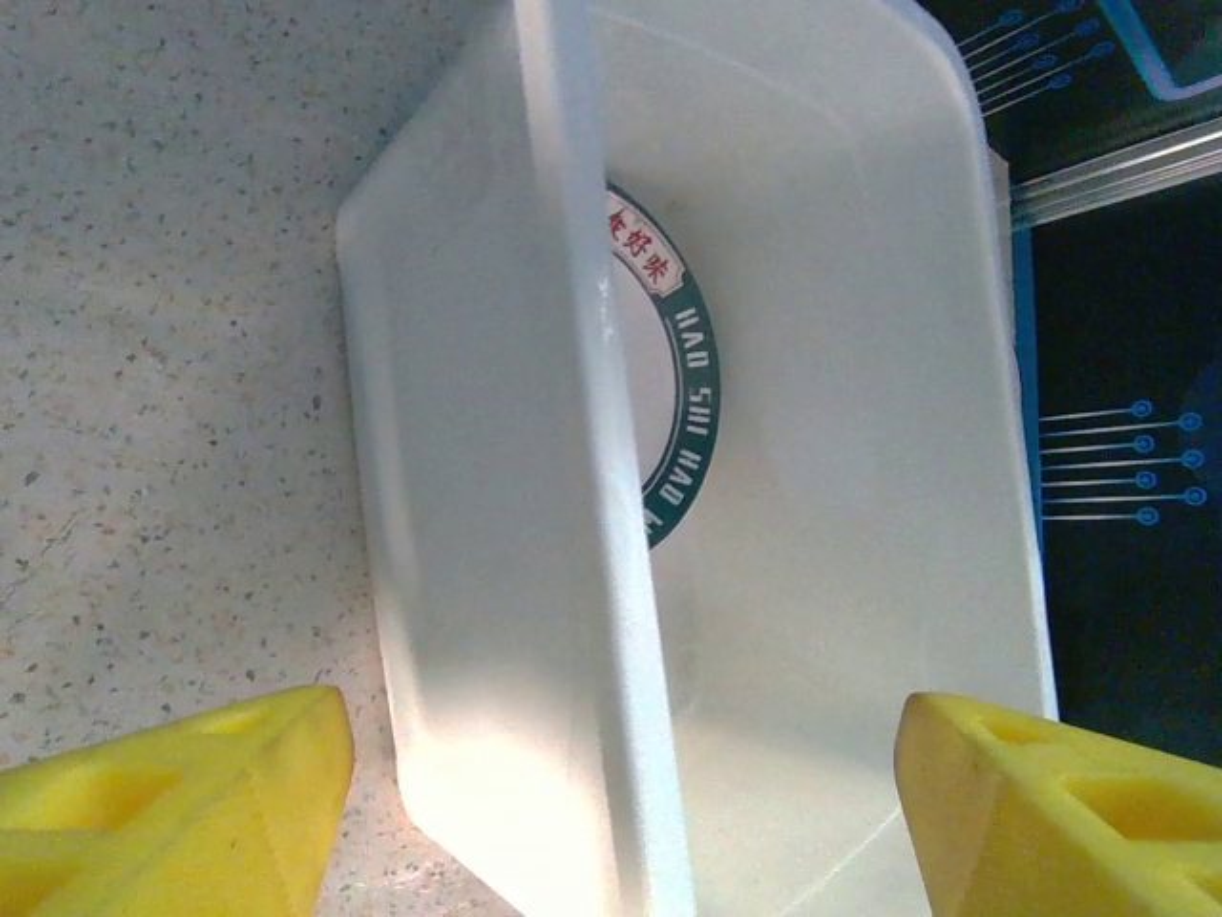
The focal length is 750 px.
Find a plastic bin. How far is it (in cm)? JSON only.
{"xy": [638, 730], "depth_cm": 15.5}
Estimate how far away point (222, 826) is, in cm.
6.6
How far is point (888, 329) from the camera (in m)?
0.330
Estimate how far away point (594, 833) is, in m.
0.180
